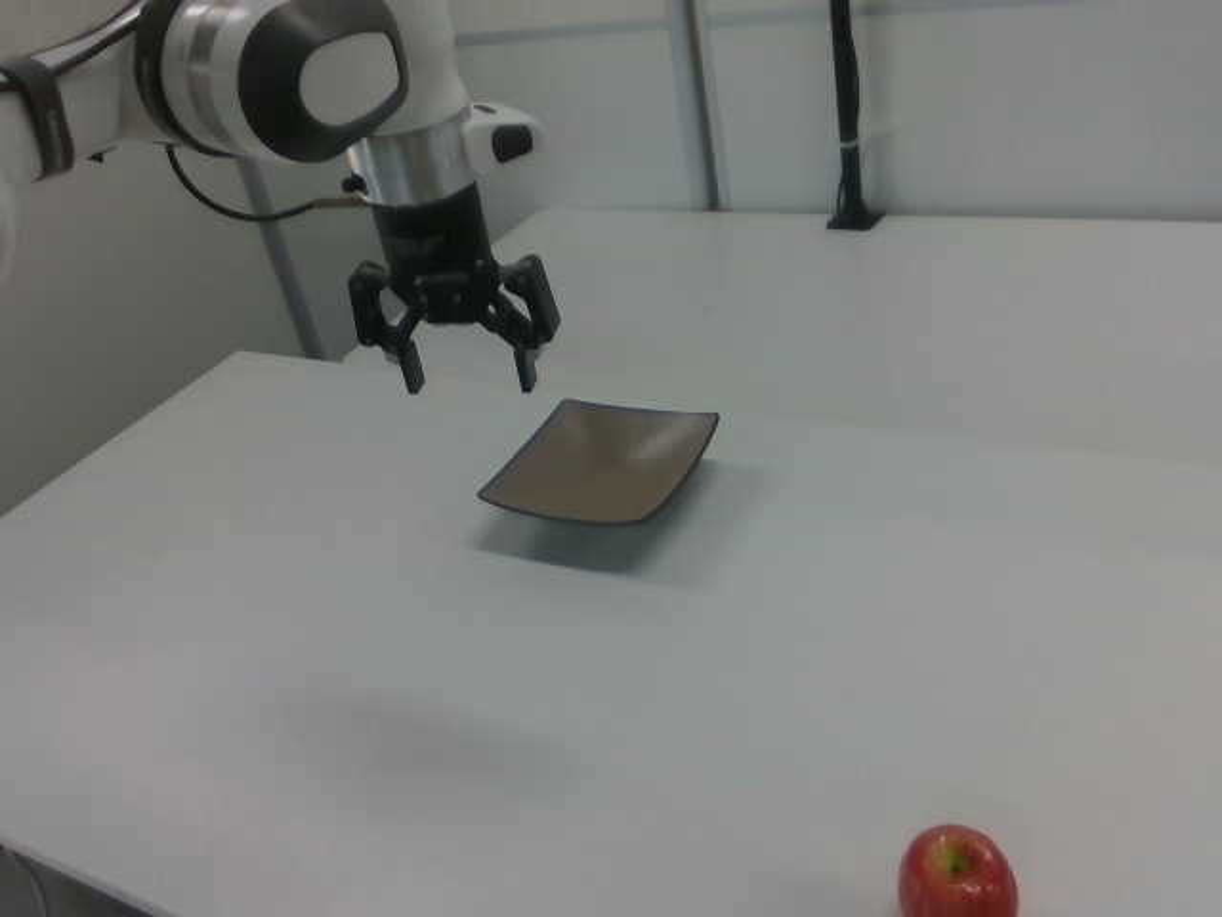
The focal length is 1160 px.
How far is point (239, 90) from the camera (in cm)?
63.9
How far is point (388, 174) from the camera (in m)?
0.752
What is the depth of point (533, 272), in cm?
82.5
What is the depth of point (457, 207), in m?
0.783
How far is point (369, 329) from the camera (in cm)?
86.8
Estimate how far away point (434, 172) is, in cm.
75.5
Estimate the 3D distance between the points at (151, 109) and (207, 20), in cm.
7.4
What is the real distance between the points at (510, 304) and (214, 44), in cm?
28.3
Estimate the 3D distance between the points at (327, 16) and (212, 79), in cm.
7.3
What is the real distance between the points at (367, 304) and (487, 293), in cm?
9.5
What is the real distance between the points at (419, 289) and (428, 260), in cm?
4.9
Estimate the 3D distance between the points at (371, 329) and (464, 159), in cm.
16.5
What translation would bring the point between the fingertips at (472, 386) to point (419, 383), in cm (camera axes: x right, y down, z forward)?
-4.3, -0.3, 0.8
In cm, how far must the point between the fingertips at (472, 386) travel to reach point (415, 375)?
4.5
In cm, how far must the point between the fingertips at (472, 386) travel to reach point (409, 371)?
4.9
